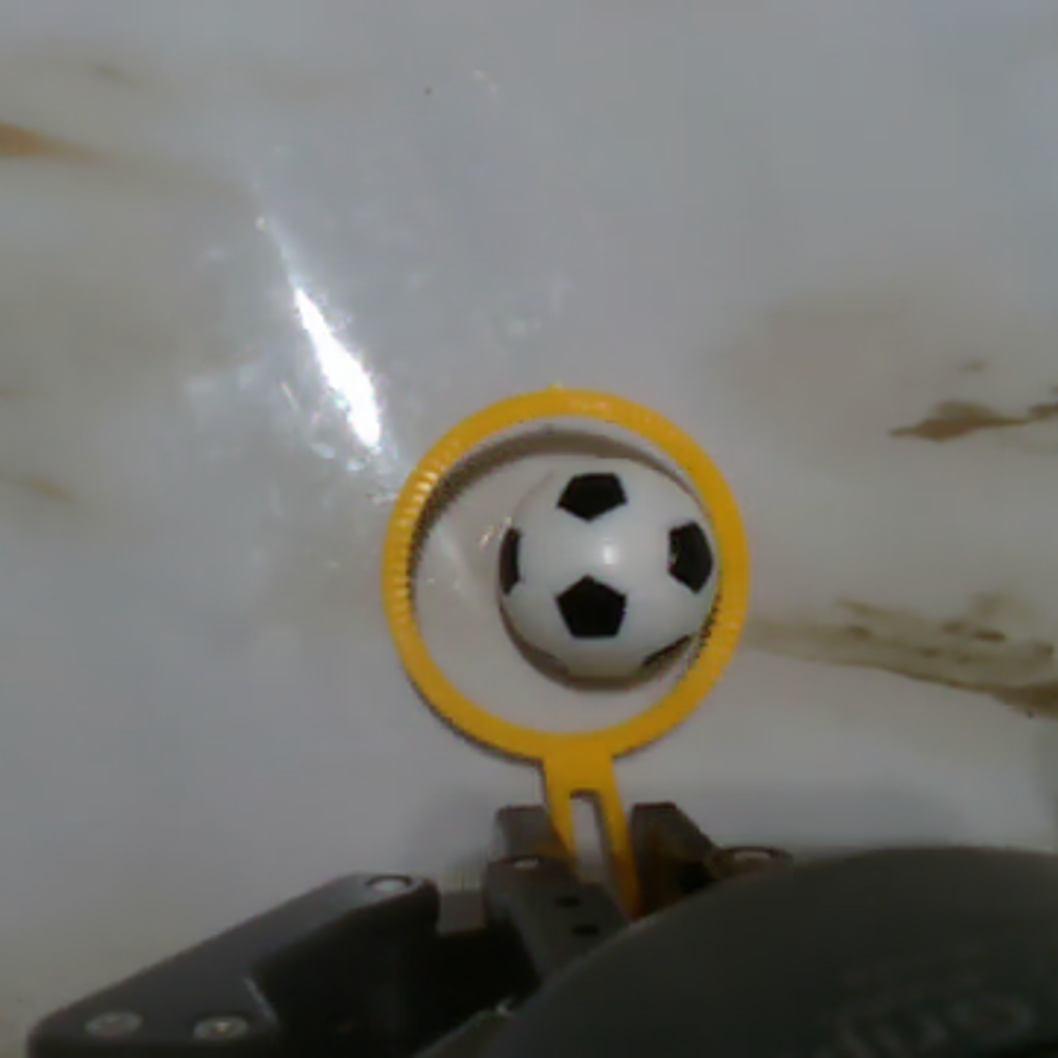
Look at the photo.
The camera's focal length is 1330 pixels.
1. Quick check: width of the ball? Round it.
Around 3 centimetres.
